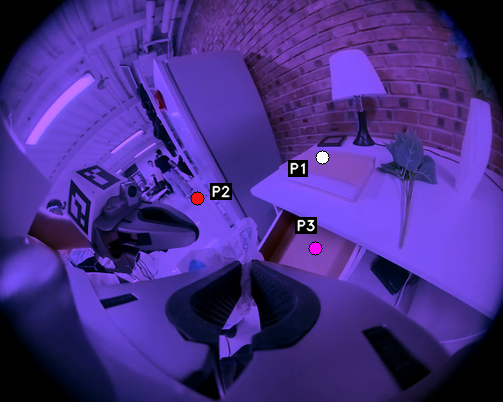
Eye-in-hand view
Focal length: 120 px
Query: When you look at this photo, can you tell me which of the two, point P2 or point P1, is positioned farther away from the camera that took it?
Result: Probably point P2.
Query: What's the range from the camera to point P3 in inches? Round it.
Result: It's about 16 inches away.
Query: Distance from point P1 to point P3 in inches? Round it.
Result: About 13 inches apart.
